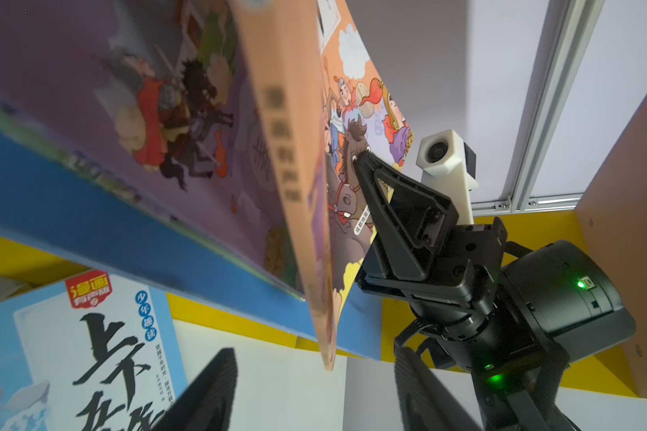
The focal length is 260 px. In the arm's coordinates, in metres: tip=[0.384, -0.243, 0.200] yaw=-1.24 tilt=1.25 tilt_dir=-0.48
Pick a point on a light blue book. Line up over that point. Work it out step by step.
Light blue book: at (58, 368)
Spot straight below the gripper: (69, 329)
Gap right in the picture ≈ -0.002 m
Gap up in the picture ≈ -0.019 m
Picture right, in the arm's axes = (cos(yaw), sin(yaw)) = (cos(-1.24), sin(-1.24)) = (0.325, -0.946)
Picture up, in the arm's axes = (-sin(yaw), cos(yaw)) = (0.946, 0.325)
Move = gap right × picture right + gap up × picture up = -0.002 × (0.325, -0.946) + (-0.019) × (0.946, 0.325) = (-0.019, -0.004) m
Goal = tip + move = (0.384, -0.243) + (-0.019, -0.004) = (0.365, -0.247) m
Length of the move = √((-0.019)² + (-0.004)²) = 0.019 m
Lined up to begin with (within 0.02 m)? 0.019 < 0.02, so yes
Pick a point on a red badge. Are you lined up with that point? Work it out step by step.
Red badge: at (90, 287)
Spot straight below the gripper: (69, 329)
Gap right in the picture ≈ 0.007 m
Gap up in the picture ≈ 0.023 m
Picture right, in the arm's axes = (cos(yaw), sin(yaw)) = (cos(-1.24), sin(-1.24)) = (0.325, -0.946)
Picture up, in the arm's axes = (-sin(yaw), cos(yaw)) = (0.946, 0.325)
Move = gap right × picture right + gap up × picture up = 0.007 × (0.325, -0.946) + 0.023 × (0.946, 0.325) = (0.024, 0.001) m
Goal = tip + move = (0.384, -0.243) + (0.024, 0.001) = (0.408, -0.242) m
Length of the move = √(0.024² + 0.001²) = 0.024 m
Lined up (within 0.02 m)? 0.024 ≥ 0.02, so no
